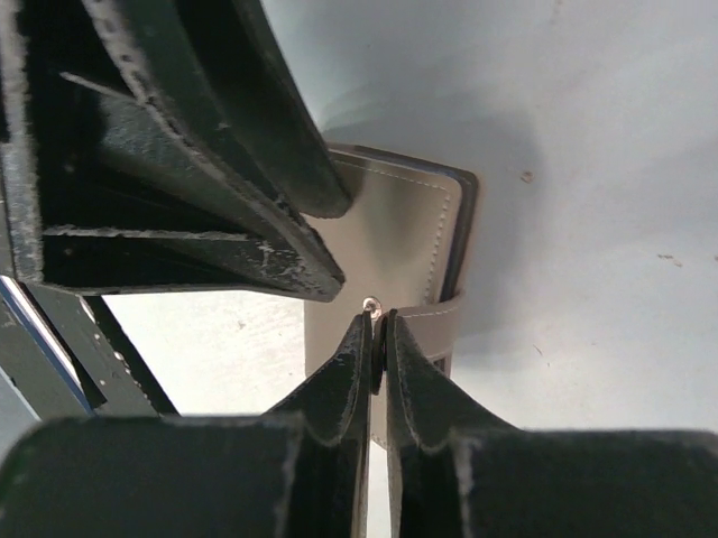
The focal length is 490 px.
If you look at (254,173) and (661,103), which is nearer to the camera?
(254,173)

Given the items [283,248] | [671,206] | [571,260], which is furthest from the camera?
[571,260]

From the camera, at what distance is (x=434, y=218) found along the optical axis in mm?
158

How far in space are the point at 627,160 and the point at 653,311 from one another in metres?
0.06

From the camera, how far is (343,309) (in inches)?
7.48

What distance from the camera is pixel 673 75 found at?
0.471ft

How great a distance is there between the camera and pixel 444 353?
171 millimetres

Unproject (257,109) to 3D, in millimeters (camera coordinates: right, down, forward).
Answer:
(-29, -46, 140)

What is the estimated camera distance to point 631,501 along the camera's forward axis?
0.03m

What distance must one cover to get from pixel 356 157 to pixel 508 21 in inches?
2.66

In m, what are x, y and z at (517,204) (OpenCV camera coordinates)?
(0.060, -0.024, 0.178)

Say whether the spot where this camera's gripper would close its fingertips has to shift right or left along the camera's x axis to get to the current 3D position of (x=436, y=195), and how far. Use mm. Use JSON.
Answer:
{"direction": "right", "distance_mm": 19}

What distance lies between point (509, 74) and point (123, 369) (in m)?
0.28

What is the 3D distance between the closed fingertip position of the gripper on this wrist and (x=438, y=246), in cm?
3.3

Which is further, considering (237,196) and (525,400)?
(525,400)

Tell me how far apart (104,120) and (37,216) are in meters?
0.03

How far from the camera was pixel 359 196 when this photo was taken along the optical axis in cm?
17.6

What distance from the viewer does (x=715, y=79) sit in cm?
14.0

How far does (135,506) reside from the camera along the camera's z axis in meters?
0.03

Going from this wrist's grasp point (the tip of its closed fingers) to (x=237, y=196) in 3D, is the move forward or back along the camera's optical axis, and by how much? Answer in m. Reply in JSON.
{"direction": "back", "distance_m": 0.034}

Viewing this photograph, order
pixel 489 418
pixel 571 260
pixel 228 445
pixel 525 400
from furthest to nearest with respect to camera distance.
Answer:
pixel 525 400
pixel 571 260
pixel 489 418
pixel 228 445

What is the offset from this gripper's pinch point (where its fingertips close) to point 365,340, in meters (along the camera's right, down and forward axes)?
(-0.005, 0.001, -0.030)

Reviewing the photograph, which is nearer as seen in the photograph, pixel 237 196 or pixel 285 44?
pixel 237 196

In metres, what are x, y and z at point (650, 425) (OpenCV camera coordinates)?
(0.122, 0.065, 0.194)

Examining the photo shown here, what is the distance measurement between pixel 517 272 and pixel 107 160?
0.14 m

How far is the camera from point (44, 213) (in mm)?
107

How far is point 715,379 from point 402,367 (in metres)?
0.15
